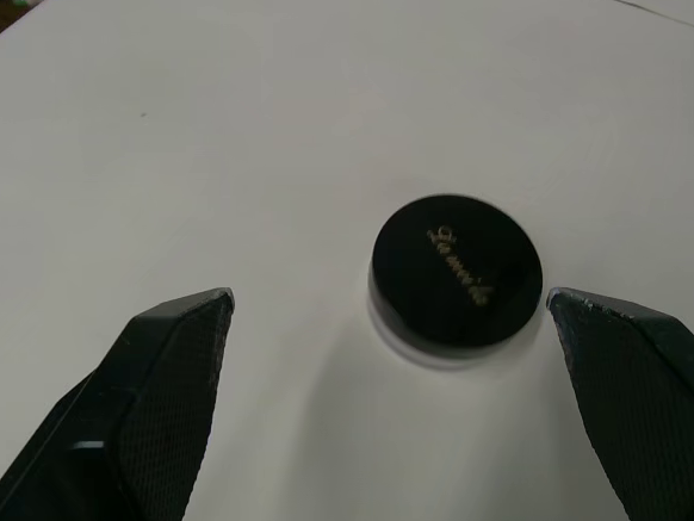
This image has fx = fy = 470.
Farther one, the surface at (313, 364) or the surface at (177, 349)? the surface at (313, 364)
What's the z-distance of the surface at (318, 311) from the camera? [cm] ~16.6 cm
Distance from camera: which is greater, the surface at (632, 504) or the surface at (637, 5)? the surface at (637, 5)
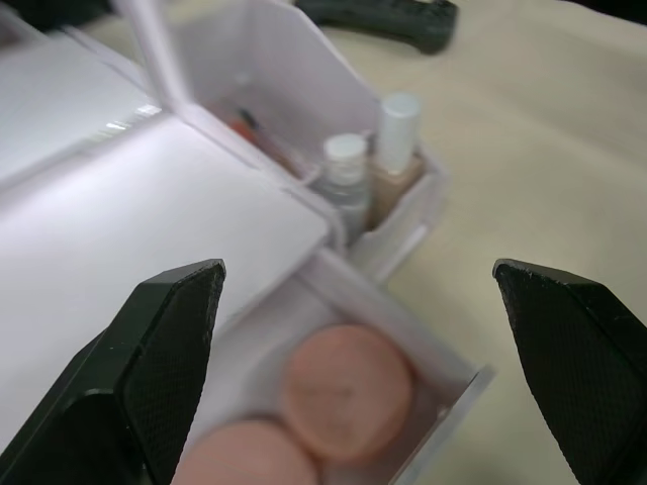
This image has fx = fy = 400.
Farther one, the surface at (105, 184) or the surface at (130, 81)? the surface at (130, 81)
What's the z-distance of the surface at (311, 235) from the camera? [cm] ~18.1 cm
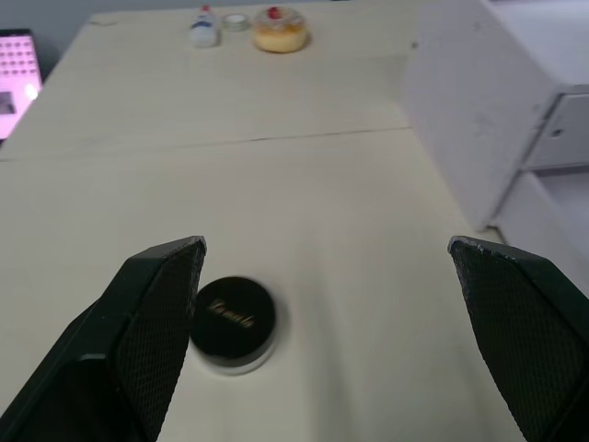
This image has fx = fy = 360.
Farther one, the surface at (126, 341) or the surface at (234, 291)? the surface at (234, 291)
What's the z-distance of the surface at (534, 64) from the camera? [cm] ~20.4 cm
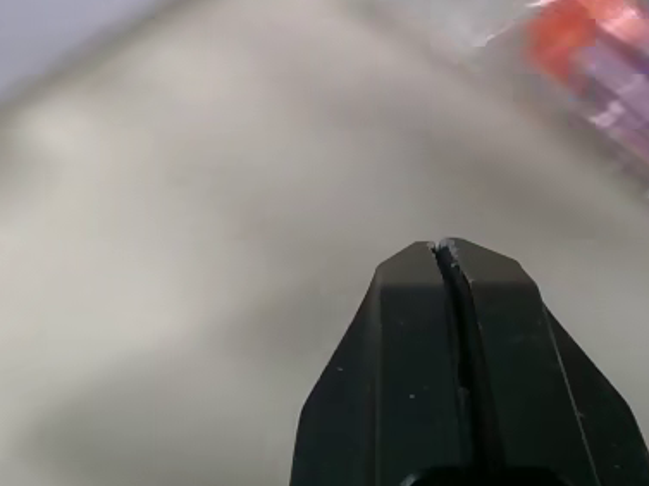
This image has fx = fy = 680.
Farther one, the surface at (24, 457) or the surface at (80, 137)? the surface at (80, 137)
What's the z-distance of the surface at (565, 342) from the camera? [cm] ~7.0 cm
